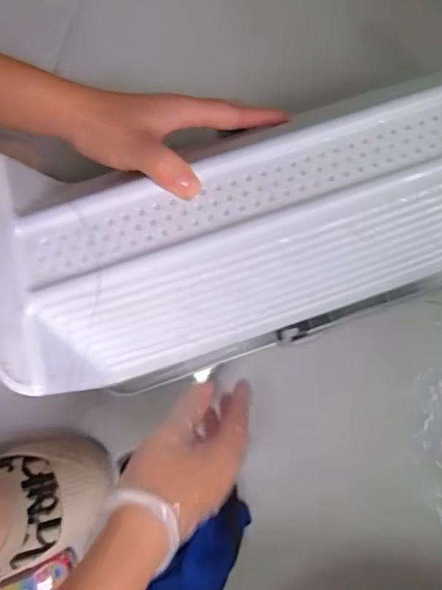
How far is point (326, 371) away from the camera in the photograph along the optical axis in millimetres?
488

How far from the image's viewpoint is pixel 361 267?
342 mm

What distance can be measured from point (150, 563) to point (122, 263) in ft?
0.578

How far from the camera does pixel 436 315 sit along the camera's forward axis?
0.458 metres

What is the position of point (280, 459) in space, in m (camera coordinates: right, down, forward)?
(0.060, 0.151, 0.490)

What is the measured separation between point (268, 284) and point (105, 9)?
0.634 m

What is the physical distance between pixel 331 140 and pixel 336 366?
26.1cm

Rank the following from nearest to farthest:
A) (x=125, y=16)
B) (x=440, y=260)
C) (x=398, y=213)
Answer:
(x=398, y=213) → (x=440, y=260) → (x=125, y=16)

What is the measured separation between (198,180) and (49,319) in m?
0.122

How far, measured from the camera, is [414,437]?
46.4cm

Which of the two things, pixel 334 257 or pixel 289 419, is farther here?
pixel 289 419

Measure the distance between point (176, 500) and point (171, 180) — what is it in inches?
7.72

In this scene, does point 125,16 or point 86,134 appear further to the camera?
point 125,16

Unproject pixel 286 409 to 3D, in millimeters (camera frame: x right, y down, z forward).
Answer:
(67, 108, 493)

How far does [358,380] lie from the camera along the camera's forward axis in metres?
0.482

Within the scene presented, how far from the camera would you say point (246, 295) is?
0.343m

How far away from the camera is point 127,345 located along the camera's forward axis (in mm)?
361

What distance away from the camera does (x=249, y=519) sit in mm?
480

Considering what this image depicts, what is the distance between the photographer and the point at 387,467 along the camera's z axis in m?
0.470

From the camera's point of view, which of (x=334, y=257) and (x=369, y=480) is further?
(x=369, y=480)

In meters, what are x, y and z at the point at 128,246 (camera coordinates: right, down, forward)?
(-0.055, -0.032, 0.309)

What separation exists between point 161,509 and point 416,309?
0.283m

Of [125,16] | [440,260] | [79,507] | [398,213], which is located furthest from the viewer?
[125,16]
